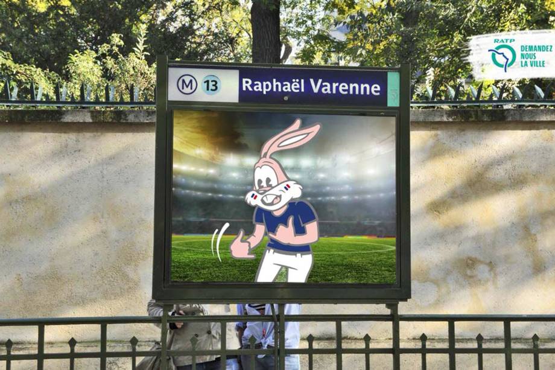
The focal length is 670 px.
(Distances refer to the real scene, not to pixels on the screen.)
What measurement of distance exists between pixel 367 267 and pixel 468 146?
331 centimetres

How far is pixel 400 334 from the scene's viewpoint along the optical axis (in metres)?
6.80

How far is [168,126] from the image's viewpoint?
13.1 ft

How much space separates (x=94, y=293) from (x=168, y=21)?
20.7 m

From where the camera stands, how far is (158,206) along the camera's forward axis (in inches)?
155

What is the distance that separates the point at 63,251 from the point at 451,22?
15.1 meters

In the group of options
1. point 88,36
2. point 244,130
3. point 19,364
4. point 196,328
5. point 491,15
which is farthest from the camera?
point 88,36

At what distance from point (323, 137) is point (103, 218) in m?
3.51

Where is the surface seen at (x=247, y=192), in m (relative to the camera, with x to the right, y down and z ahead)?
(-0.18, 0.05, 4.00)

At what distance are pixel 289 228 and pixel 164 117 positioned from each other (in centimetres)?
99

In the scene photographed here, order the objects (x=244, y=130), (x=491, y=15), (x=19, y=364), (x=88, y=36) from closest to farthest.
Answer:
1. (x=244, y=130)
2. (x=19, y=364)
3. (x=491, y=15)
4. (x=88, y=36)

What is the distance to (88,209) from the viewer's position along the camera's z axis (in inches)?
270

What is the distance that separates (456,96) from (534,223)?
4.99 feet

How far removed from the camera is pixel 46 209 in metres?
6.84

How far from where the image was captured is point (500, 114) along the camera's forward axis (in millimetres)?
6914

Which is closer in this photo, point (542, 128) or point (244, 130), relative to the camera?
point (244, 130)

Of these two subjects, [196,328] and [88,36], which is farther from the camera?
[88,36]

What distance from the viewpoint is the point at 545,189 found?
22.7 feet

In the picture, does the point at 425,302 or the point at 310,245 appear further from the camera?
the point at 425,302

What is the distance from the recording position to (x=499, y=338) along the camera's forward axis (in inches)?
267

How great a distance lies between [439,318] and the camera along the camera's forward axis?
14.1ft

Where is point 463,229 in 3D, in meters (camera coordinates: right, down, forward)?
(1.91, 0.45, 6.90)

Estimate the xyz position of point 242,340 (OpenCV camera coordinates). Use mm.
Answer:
(-263, 1174, 5094)
